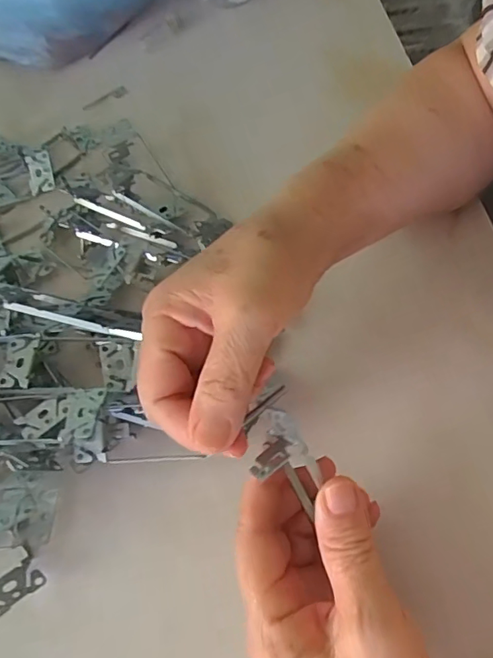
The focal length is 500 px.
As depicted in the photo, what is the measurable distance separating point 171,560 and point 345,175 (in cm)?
25.8

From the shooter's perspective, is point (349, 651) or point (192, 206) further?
point (192, 206)

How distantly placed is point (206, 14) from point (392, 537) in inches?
21.33

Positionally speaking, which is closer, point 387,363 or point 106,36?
point 387,363

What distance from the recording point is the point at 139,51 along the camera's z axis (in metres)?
0.52

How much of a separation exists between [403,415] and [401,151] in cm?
17.0

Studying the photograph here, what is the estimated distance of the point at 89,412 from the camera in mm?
312

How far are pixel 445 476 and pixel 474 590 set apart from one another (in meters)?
0.07

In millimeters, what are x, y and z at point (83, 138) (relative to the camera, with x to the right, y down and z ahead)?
(-144, -175, 487)

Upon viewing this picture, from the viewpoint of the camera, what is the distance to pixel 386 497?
0.30m

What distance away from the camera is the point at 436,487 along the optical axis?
0.990 feet

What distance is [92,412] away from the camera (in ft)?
1.03

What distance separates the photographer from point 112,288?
393 millimetres

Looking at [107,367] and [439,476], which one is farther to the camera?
[107,367]

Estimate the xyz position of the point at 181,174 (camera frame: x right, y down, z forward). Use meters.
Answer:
(-0.061, -0.162, 0.542)

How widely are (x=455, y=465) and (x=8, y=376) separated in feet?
0.97

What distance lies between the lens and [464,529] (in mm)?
292

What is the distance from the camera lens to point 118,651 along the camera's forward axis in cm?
30.5

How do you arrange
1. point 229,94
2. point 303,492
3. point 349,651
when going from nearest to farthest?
point 349,651 < point 303,492 < point 229,94

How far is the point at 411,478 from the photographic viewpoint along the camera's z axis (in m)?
0.30

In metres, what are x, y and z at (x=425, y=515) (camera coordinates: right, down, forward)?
(0.114, 0.116, 0.296)

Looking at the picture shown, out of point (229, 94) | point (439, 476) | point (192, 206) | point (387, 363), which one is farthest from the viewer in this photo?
point (229, 94)

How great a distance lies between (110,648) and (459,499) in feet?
0.75
